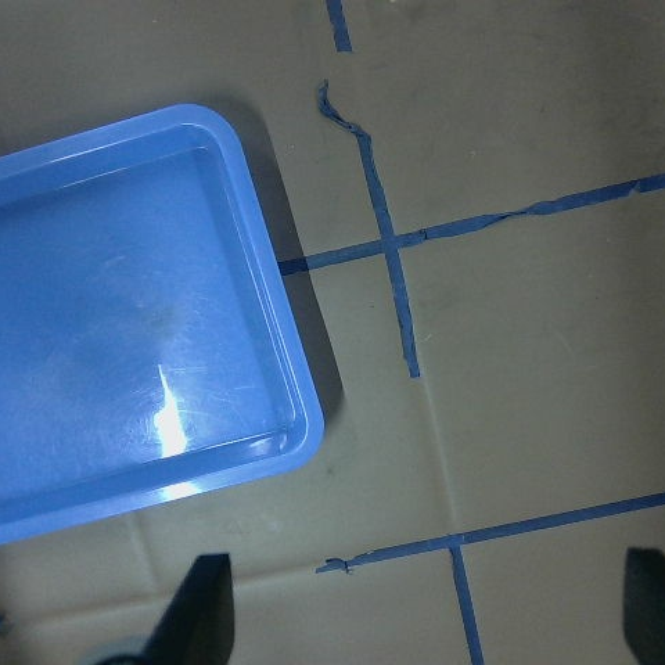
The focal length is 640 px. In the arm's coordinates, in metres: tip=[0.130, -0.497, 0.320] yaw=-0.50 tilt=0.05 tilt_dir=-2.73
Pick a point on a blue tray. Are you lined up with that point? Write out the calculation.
Blue tray: pixel (119, 370)
Spot straight below the gripper: (409, 351)
Error right in the image: about -0.219 m
Error up in the image: about -0.012 m
Image right, in the arm's axes = (cos(yaw), sin(yaw)) = (cos(-0.50), sin(-0.50)) = (0.878, -0.479)
Image up, in the arm's axes = (-sin(yaw), cos(yaw)) = (0.479, 0.878)
Move = error right * image right + error up * image up = -0.219 * (0.878, -0.479) + (-0.012) * (0.479, 0.878) = (-0.198, 0.094) m
Goal = tip + move = (0.130, -0.497) + (-0.198, 0.094) = (-0.068, -0.403) m
Length of the move = sqrt((-0.198)^2 + 0.094^2) = 0.219 m
Lined up (within 0.02 m)? 0.219 >= 0.02, so no
